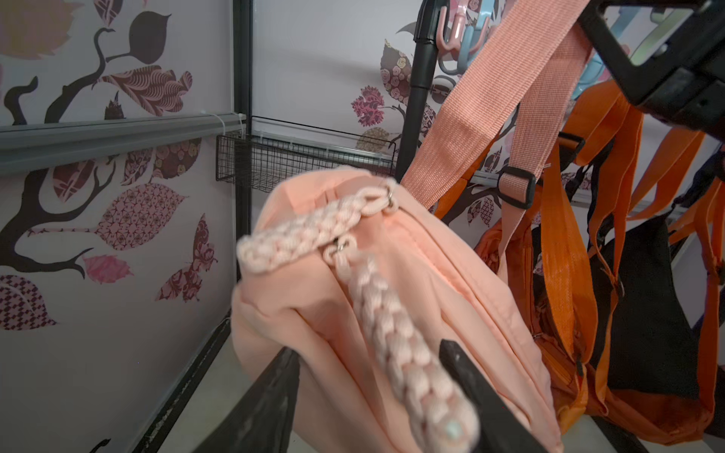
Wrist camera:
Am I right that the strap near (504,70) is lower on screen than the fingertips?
no
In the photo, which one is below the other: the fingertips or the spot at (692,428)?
the spot at (692,428)
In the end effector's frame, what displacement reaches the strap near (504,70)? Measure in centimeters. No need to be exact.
10 centimeters right / 9 centimeters up / 14 centimeters forward
